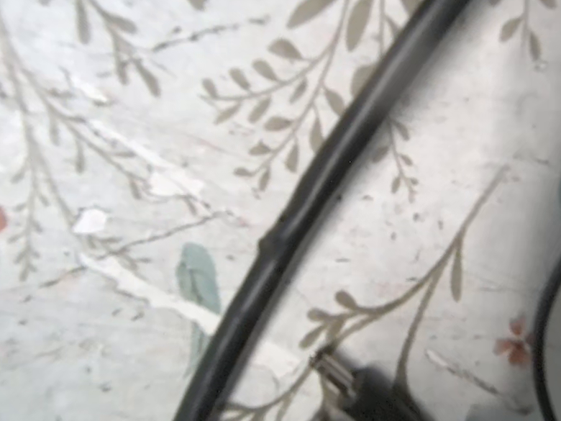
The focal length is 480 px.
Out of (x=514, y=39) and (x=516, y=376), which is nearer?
(x=514, y=39)

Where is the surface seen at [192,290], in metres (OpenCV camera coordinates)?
(-0.014, 0.013, 0.093)

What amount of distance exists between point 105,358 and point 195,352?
0.050 ft

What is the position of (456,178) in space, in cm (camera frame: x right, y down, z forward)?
(3.2, -0.6, 8.4)

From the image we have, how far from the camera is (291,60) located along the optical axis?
0.260 feet

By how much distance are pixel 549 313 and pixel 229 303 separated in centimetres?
6.3

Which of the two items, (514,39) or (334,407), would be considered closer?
(514,39)

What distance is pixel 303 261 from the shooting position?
9.0cm

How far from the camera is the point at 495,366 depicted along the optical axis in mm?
96

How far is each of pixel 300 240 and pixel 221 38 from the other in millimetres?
33

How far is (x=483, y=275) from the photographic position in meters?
0.089

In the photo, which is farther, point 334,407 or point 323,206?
point 334,407

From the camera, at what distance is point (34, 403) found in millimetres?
101

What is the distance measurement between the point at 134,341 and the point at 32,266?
20 millimetres

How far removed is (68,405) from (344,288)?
54 mm

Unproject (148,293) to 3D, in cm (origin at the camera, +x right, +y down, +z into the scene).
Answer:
(-2.2, 1.3, 9.3)

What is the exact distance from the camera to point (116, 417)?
102 millimetres

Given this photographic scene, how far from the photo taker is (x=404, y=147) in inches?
3.25

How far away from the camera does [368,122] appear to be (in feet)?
0.237

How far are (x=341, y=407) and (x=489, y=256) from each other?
40mm

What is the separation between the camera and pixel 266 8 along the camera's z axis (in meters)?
0.077
